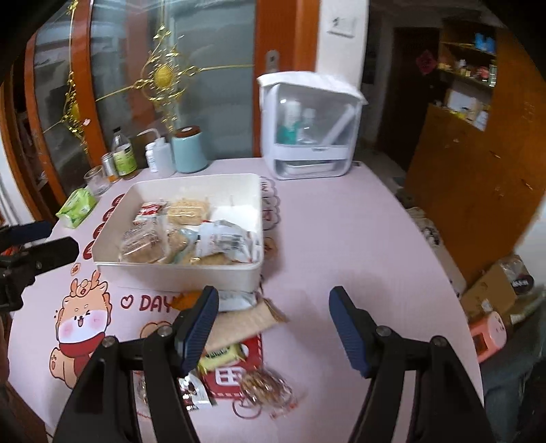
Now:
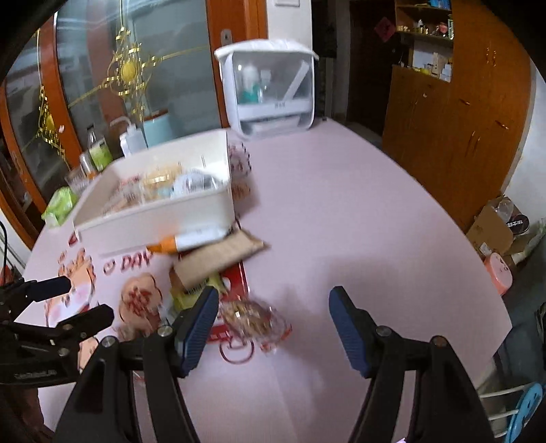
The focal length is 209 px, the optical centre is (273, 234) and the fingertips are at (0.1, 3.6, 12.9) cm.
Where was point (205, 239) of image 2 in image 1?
[229, 306]
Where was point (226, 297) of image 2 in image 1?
[243, 364]
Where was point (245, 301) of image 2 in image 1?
[260, 371]
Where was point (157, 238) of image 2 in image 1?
[180, 289]
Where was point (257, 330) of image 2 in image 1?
[268, 399]
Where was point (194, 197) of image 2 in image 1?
[223, 268]
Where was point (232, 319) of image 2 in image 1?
[249, 389]
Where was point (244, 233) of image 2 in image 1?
[267, 307]
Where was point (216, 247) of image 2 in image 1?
[239, 317]
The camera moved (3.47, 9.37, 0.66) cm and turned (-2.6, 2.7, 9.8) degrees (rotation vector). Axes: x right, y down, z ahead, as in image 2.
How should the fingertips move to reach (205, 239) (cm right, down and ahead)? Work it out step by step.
Match in image 1: (229, 306)
Lens distortion: too large to triangulate
Depth by eye ≈ 27.2 cm
Right of the camera ≈ -9.1 cm
Down from the camera ≈ 0.6 cm
Offset = (right, down, depth) - fingertips = (-9.1, 0.6, 27.2) - (0.1, 3.6, 12.9) = (-9.2, -3.0, 14.3) cm
Between the fingers? no
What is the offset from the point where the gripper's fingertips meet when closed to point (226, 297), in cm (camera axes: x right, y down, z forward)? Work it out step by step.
Match in image 1: (243, 364)
Lens distortion: too large to triangulate
Depth by eye ≈ 24.7 cm
Right of the camera ≈ -5.8 cm
Down from the camera ≈ 7.8 cm
Offset = (right, down, depth) - fingertips = (-5.8, 7.8, 24.7) - (0.1, 3.6, 12.9) = (-5.9, 4.2, 11.8) cm
Between the fingers? no
